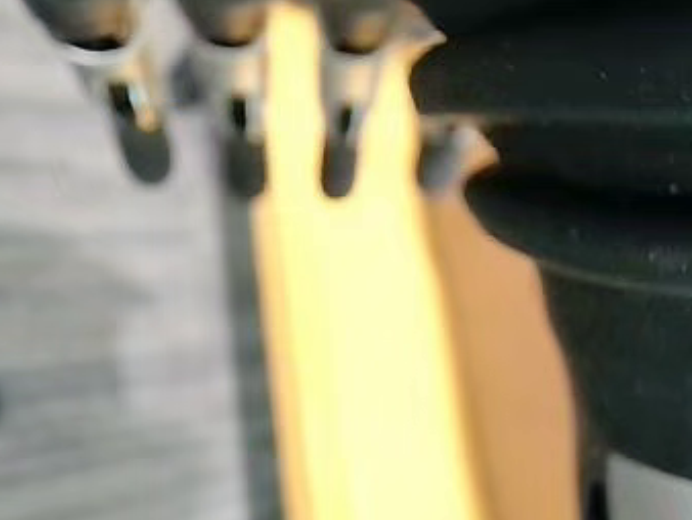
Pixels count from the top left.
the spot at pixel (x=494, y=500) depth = 51.7 centimeters
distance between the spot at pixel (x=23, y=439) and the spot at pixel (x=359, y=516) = 29.5 centimeters
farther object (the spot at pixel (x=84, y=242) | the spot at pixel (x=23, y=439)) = the spot at pixel (x=84, y=242)
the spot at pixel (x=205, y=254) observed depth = 65.8 centimeters
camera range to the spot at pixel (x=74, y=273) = 56.6 centimeters
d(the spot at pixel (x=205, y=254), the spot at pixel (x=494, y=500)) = 36.7 centimeters
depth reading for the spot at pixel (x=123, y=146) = 17.6 centimeters
